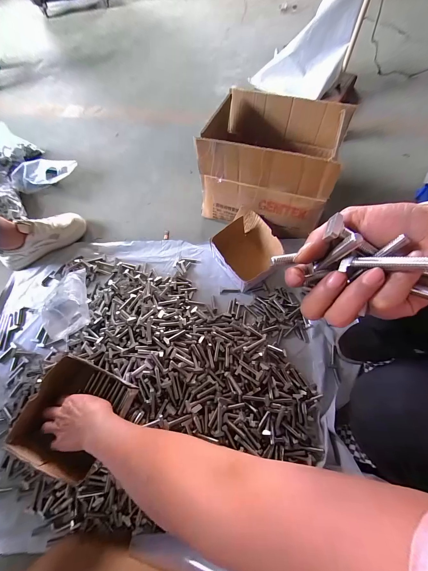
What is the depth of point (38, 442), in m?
0.356
